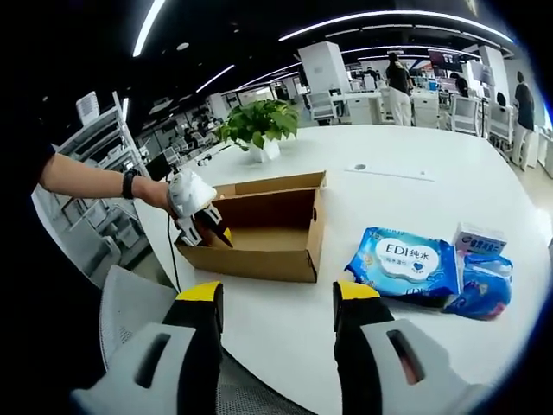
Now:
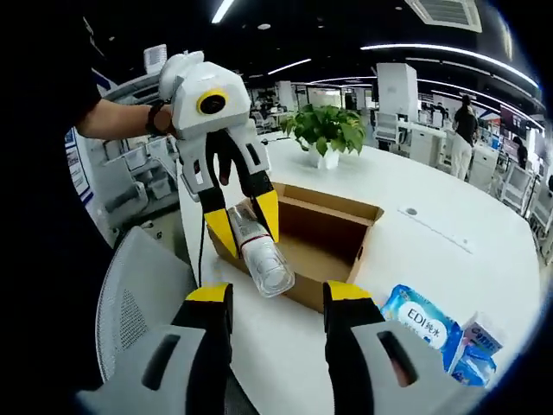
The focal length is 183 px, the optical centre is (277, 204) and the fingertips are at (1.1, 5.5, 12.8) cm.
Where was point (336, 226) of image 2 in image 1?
[286, 201]
